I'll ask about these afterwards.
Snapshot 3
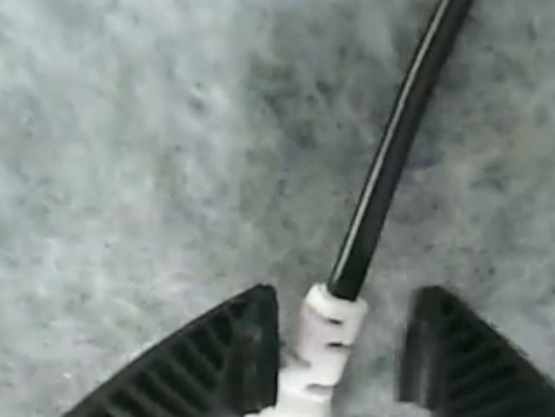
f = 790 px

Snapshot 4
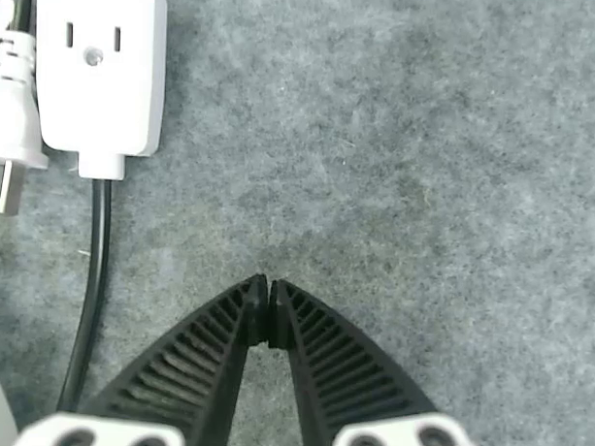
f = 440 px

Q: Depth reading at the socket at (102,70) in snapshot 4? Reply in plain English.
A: I'd estimate 12.7 cm.
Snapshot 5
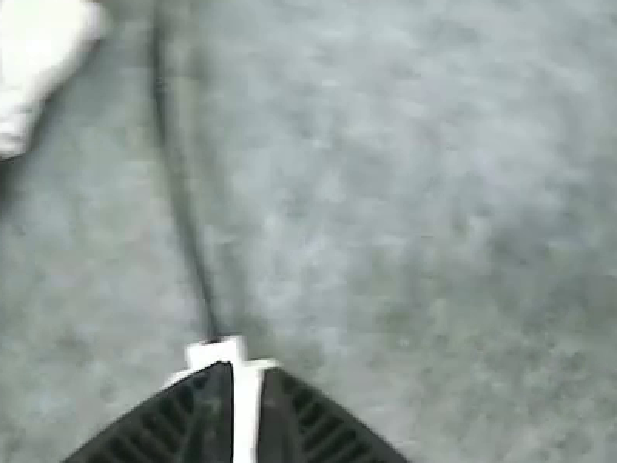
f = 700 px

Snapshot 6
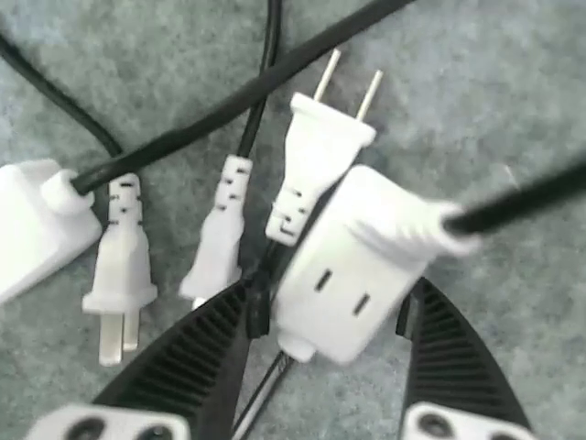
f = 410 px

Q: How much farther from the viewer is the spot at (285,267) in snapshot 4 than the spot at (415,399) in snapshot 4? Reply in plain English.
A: Around 5.8 cm deeper.
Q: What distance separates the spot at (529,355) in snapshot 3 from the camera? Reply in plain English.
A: The spot at (529,355) in snapshot 3 sits about 13.1 cm away.
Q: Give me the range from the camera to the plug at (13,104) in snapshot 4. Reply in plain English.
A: Roughly 13.3 cm from the viewpoint.
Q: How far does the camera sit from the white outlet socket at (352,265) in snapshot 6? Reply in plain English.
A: I'd say 11.7 cm.
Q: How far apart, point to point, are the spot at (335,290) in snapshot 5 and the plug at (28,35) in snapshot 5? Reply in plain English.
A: About 9.9 cm, straight-line.
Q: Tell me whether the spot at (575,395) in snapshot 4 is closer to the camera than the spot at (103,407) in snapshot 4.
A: no
